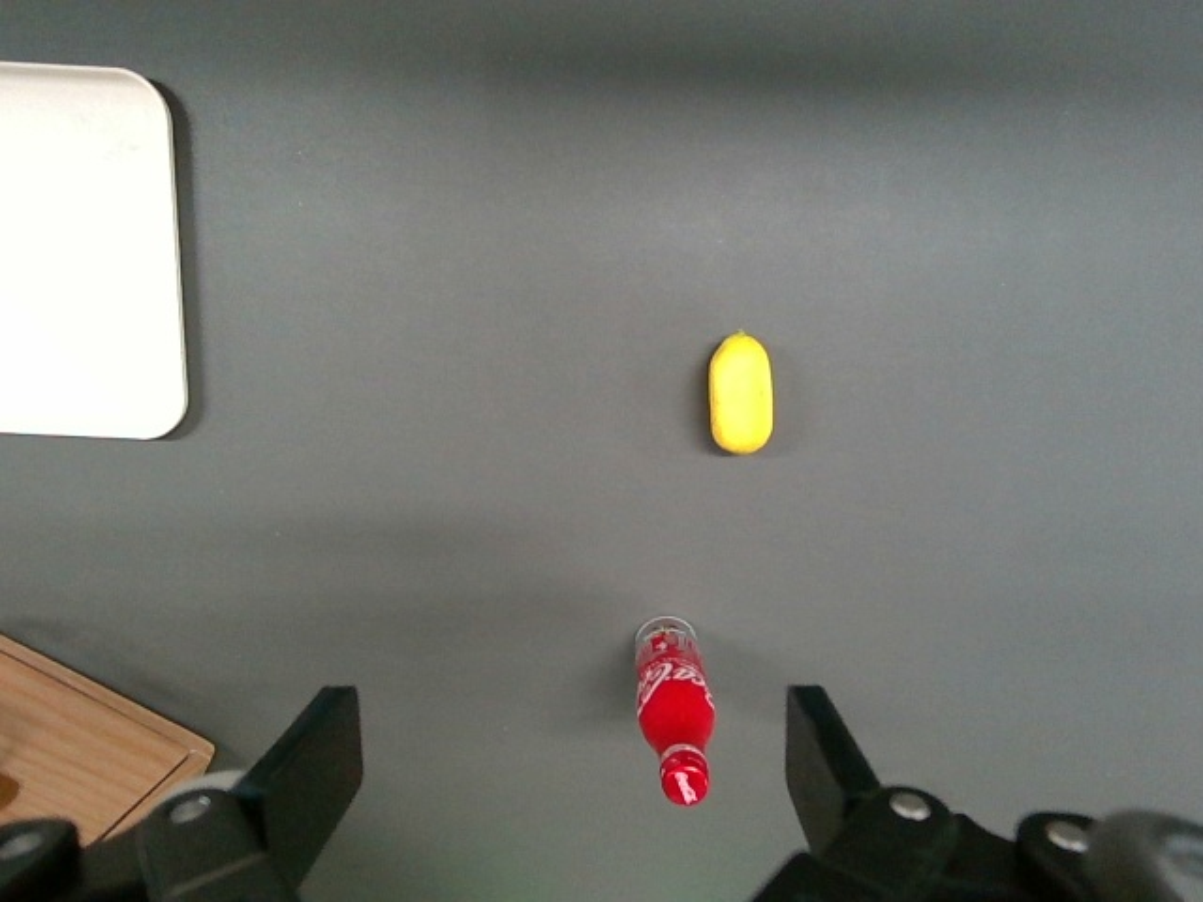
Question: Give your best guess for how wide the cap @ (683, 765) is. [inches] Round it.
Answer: Roughly 1 in.

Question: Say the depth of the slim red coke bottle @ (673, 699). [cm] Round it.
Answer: Roughly 47 cm.

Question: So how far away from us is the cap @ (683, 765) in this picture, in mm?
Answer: Roughly 416 mm.

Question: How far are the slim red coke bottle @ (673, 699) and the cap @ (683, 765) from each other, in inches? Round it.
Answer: Roughly 2 in.

